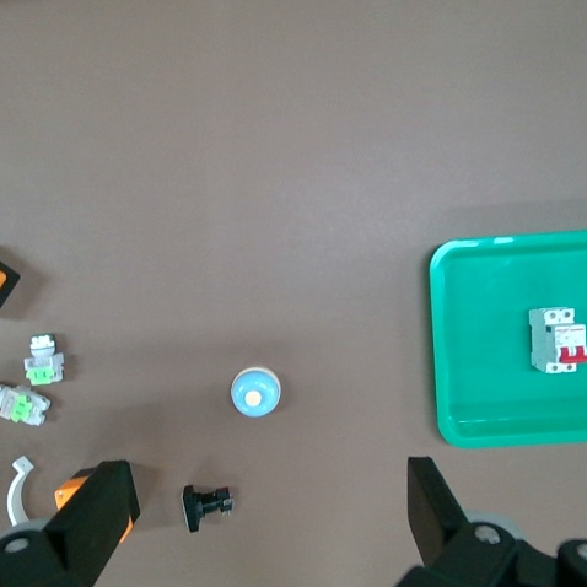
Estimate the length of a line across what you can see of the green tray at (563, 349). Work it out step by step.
True span: about 26.5 cm
Edge pixels: (557, 233), (569, 441)
Span in pixels = sqrt((569 - 557)^2 + (441 - 233)^2) = 208 px
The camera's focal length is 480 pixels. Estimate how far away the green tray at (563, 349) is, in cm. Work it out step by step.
Distance = focal length * true span / span in pixels = 480 * 26.5 / 208 = 61.2 cm
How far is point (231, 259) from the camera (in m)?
0.62
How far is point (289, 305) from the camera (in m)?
0.62
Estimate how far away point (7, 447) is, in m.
0.65
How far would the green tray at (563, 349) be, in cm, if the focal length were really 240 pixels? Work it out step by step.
Distance = focal length * true span / span in pixels = 240 * 26.5 / 208 = 30.6 cm
